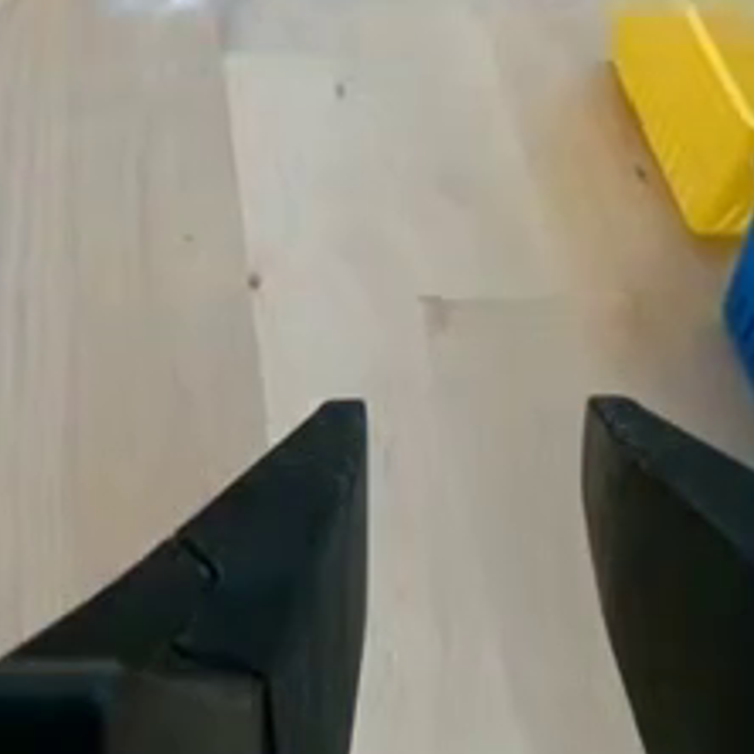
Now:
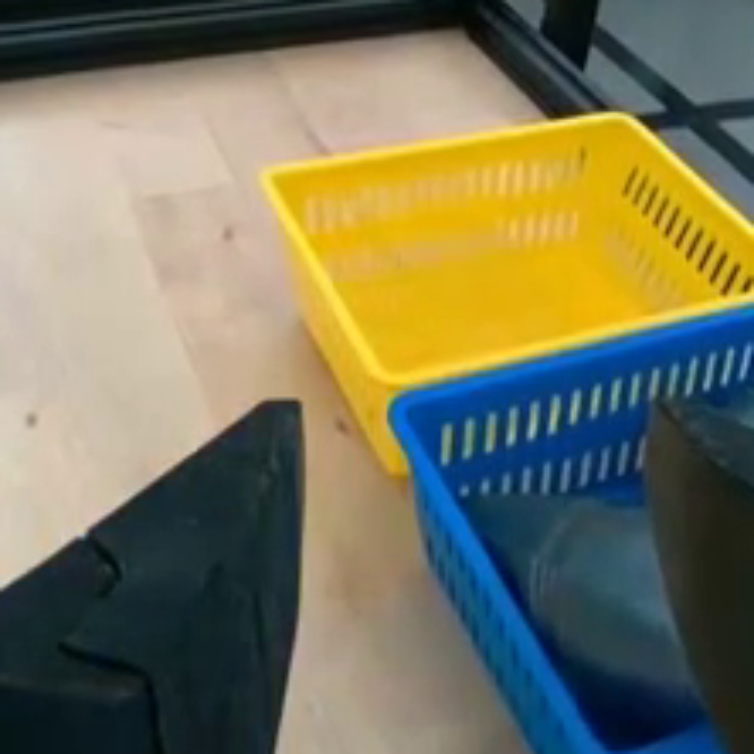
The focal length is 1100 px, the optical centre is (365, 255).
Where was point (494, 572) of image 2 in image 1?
out of view
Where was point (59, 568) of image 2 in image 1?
on the gripper
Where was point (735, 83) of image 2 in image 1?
out of view
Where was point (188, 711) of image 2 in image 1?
on the gripper
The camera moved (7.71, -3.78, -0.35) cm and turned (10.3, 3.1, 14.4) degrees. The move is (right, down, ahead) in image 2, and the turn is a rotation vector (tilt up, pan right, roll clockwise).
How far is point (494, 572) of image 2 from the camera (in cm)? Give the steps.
Same point in image 1: out of view, so can't triangulate
Estimated depth ~ 25.3 cm
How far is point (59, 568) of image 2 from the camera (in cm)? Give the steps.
Same point in image 1: it moves with the camera, so can't triangulate
Estimated depth ~ 6.9 cm
